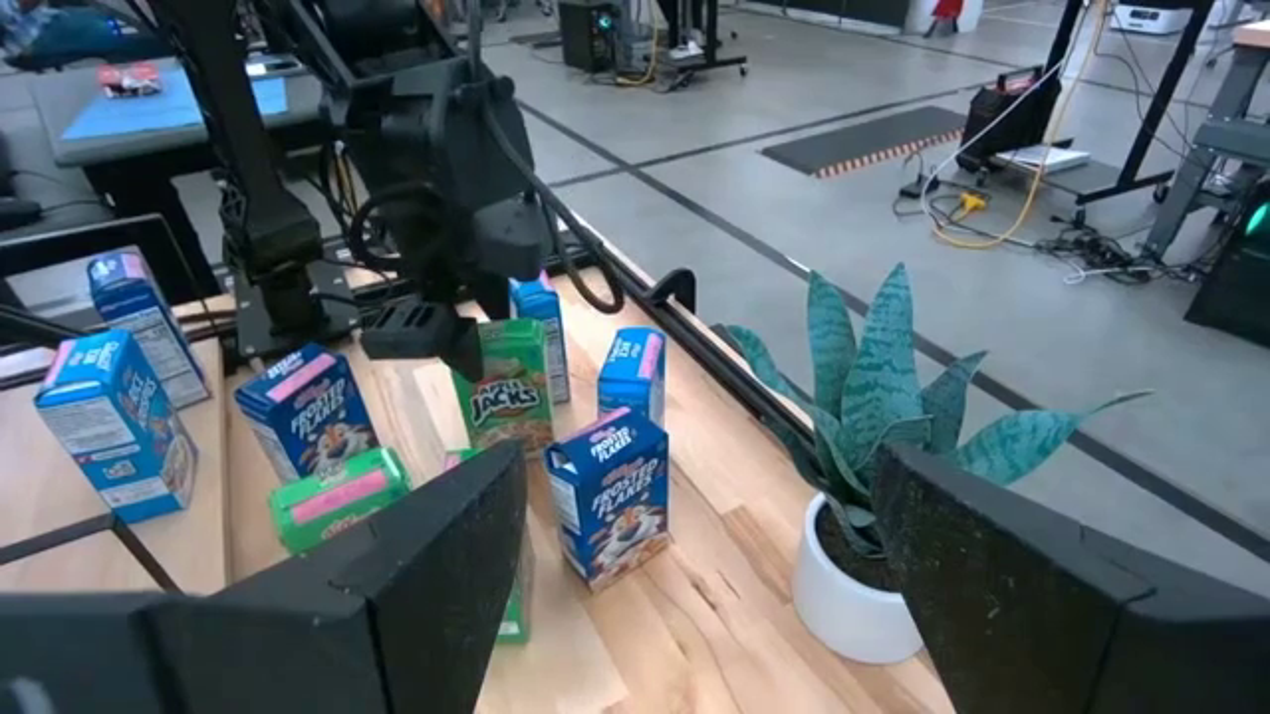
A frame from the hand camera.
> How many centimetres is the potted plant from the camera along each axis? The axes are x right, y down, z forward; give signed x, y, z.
(14.1, 2.9, 39.4)
